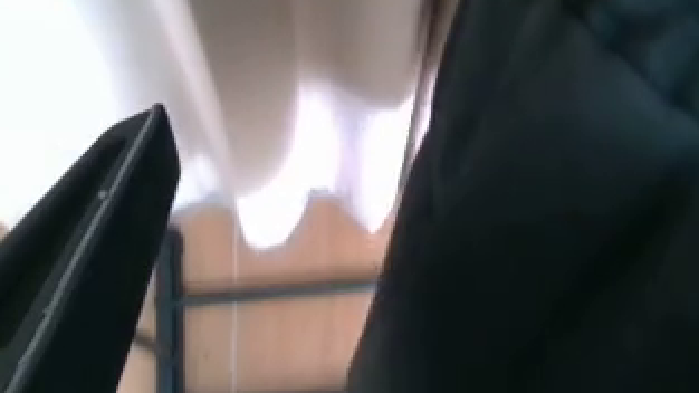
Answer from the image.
1. How far is pixel (231, 195) from me, looking through this camera? No need to be exact.
98 cm
2. Who's closer to the camera, pixel (385, 14) or pixel (233, 228)?
pixel (385, 14)
3. What is the direct line distance between pixel (231, 195) and pixel (233, 228)? No need to be exact.
27 cm
4. How far does the camera sit from pixel (340, 219)? No need to be exact.
124 cm
5. camera to pixel (139, 3) distance pls
No need to be exact.
63 cm
6. I'm trying to tell which is farther from the camera, pixel (291, 164) or pixel (280, 284).
pixel (280, 284)
